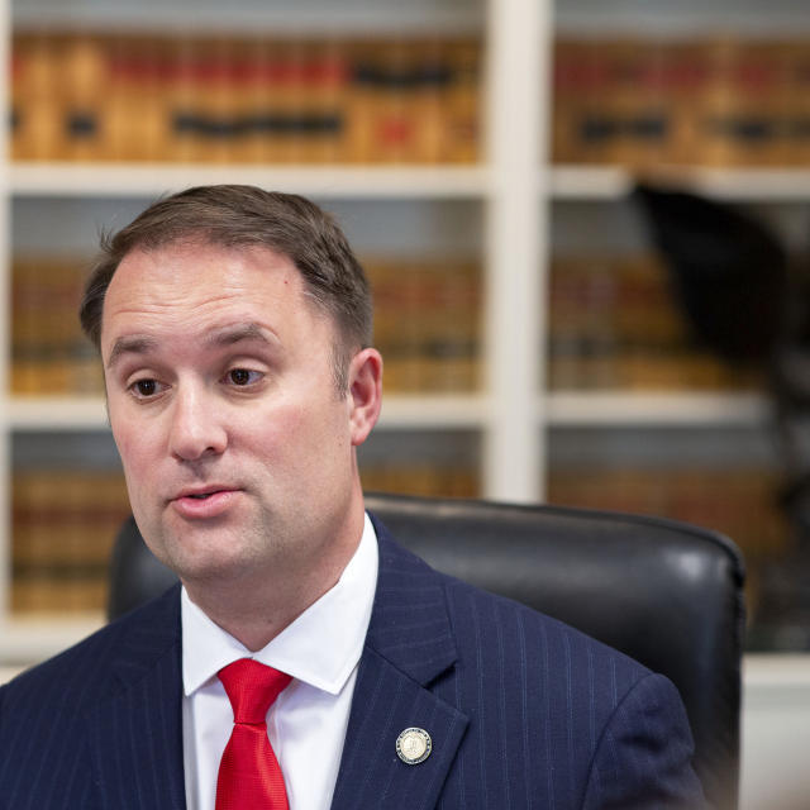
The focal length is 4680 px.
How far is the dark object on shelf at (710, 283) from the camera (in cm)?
465.2
